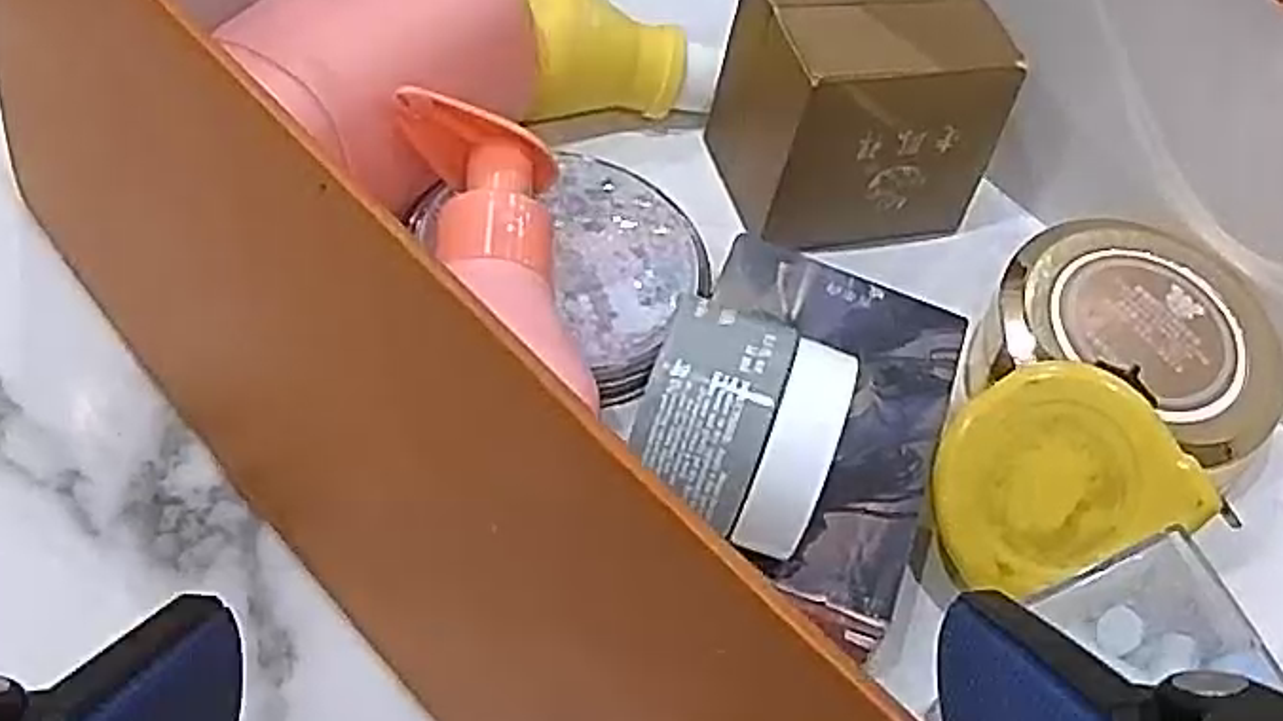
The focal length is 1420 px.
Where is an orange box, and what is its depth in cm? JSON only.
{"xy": [431, 458], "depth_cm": 19.4}
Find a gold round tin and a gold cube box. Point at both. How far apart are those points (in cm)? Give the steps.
Gold round tin: at (1143, 325), depth ≈ 30.4 cm
Gold cube box: at (868, 107), depth ≈ 31.2 cm
Difference in the image plane ≈ 8.0 cm
Depth difference = 31.2 - 30.4 = 0.8 cm
Distance = sqrt(difference in the image plane^2 + depth difference^2) = sqrt(8.0^2 + 0.8^2) = 8.0 cm
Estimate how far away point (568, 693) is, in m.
0.20
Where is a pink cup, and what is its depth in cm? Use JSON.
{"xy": [374, 40], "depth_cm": 29.4}
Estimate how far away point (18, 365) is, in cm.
28.7
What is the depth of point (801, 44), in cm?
30.7
